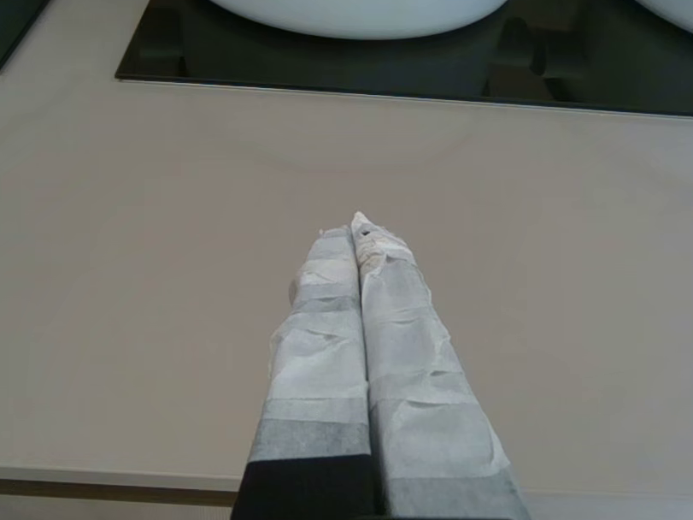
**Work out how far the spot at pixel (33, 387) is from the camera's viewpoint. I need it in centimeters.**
Its depth is about 23.8 cm.

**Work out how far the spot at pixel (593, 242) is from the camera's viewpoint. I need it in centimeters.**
Its depth is about 31.6 cm.

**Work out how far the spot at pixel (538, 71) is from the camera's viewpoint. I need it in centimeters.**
Its depth is about 41.1 cm.

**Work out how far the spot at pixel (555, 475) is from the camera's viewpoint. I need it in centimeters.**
Its depth is about 23.5 cm.

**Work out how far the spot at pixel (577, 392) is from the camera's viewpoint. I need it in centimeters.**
Its depth is about 25.9 cm.

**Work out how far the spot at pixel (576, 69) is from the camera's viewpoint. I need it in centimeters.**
Its depth is about 41.6 cm.

